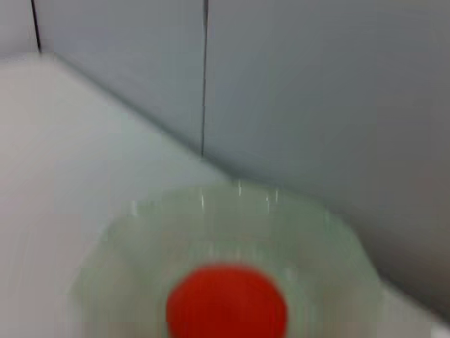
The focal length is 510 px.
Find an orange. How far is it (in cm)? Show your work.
Pixel: (225, 309)
Edge pixels: (166, 306), (287, 306)
Span in pixels = 287 − 166 = 121 px
Physical span ≈ 8.6 cm
Distance = focal length × physical span ÷ span in pixels = 510 × 8.6 ÷ 121 = 36.2 cm
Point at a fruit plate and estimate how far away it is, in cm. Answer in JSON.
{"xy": [336, 239], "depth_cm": 42.8}
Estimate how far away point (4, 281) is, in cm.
41.7
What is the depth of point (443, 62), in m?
0.378
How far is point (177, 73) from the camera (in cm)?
59.2
